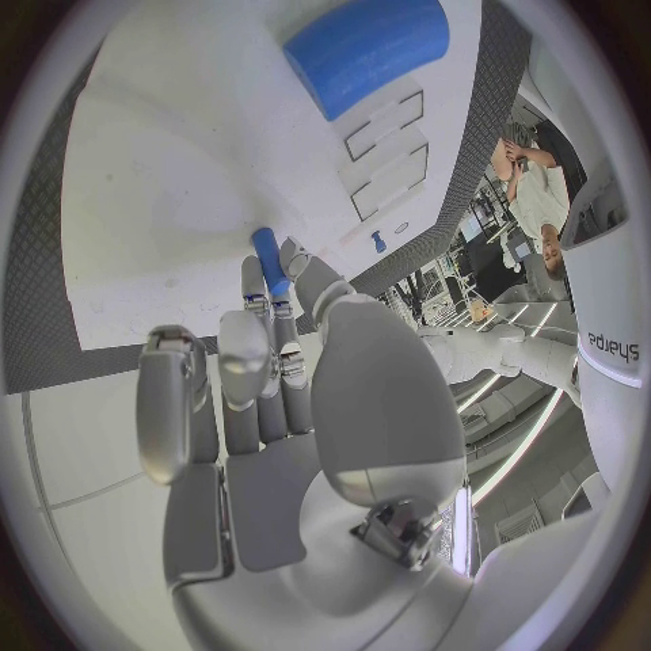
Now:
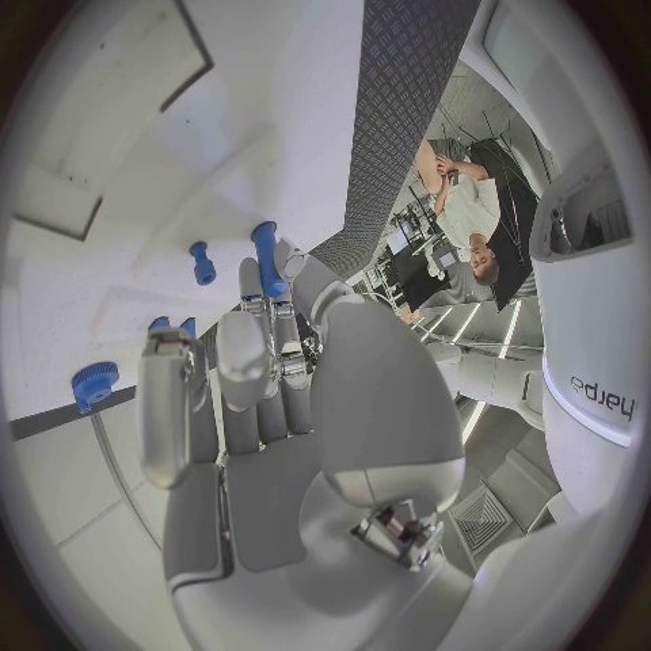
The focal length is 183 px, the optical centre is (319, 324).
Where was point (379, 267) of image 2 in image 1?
[450, 255]
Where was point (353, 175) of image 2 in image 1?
[447, 195]
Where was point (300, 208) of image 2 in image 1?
[420, 214]
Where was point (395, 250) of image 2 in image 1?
[468, 237]
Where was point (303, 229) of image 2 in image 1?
[416, 226]
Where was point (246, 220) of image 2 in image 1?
[397, 221]
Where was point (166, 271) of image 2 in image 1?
[354, 243]
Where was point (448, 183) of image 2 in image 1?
[518, 170]
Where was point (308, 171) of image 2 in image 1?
[429, 198]
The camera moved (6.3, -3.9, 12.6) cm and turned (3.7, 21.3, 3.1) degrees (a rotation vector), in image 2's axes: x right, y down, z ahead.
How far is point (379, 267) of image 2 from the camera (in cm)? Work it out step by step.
Same point in image 1: (450, 255)
Lens distortion: too large to triangulate
Depth ~ 320.0 cm
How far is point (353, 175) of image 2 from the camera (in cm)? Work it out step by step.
Same point in image 1: (447, 195)
Lens distortion: too large to triangulate
Depth ~ 14.4 cm
